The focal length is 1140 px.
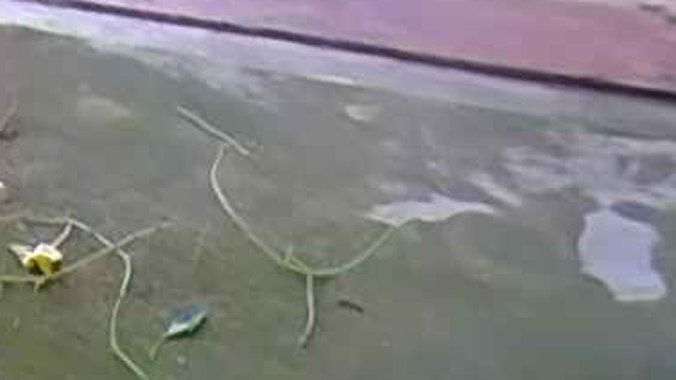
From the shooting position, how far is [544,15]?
2328mm

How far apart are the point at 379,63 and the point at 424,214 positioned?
56.3 cm

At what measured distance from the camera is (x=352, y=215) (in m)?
1.703

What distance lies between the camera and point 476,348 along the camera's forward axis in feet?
4.510

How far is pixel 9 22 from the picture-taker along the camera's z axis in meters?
2.532

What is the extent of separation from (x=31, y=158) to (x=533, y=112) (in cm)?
88.5

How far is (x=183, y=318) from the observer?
4.747ft

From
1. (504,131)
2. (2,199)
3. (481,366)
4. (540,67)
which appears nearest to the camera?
(481,366)

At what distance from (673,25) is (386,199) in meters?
0.891

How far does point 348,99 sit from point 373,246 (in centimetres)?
48.6

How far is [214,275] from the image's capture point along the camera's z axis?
5.075ft

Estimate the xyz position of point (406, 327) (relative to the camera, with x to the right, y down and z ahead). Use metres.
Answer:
(0.084, 0.171, 1.434)

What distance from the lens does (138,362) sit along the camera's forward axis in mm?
1363

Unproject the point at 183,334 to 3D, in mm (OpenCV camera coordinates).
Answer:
(-193, 182, 1416)

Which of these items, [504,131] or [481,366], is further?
[504,131]

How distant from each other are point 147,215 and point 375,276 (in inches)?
15.26

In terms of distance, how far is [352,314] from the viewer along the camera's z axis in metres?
1.482

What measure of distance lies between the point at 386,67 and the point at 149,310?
0.881 meters

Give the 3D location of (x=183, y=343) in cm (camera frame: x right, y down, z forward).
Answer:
(-19.1, 19.1, 140.2)

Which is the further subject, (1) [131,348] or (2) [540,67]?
(2) [540,67]

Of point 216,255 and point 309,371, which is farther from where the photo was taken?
point 216,255

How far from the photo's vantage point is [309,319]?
57.86 inches

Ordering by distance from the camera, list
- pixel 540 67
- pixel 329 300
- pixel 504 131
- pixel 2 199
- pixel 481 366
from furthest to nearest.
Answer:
pixel 540 67 → pixel 504 131 → pixel 2 199 → pixel 329 300 → pixel 481 366
